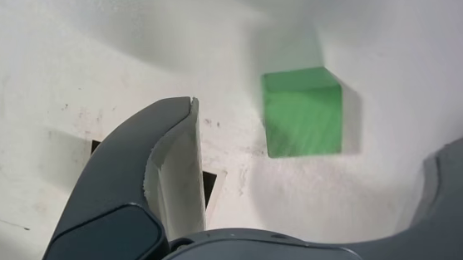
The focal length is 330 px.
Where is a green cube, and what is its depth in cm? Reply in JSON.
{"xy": [302, 100], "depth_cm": 17.0}
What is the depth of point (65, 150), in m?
0.253
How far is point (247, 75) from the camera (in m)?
0.208
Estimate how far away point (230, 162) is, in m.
0.236
